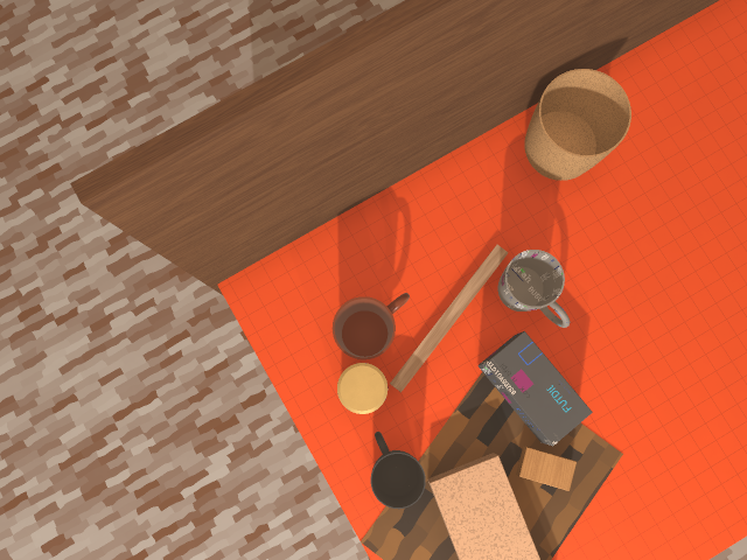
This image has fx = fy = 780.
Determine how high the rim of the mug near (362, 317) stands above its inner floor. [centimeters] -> 9.9
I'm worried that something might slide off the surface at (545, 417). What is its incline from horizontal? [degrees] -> 0
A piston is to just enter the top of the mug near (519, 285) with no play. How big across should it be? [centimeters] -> 7.5
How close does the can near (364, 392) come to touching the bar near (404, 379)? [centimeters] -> 0.5
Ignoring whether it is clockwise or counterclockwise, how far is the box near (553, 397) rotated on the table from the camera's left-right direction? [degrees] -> 51
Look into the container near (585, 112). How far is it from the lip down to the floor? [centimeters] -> 13.6
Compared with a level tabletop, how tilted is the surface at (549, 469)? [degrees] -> 0
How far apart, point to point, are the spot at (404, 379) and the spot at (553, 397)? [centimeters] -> 21.0
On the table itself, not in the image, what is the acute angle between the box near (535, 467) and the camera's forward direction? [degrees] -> 73
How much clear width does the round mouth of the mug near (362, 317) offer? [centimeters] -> 7.9
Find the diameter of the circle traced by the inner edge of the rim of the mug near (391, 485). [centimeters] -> 6.9
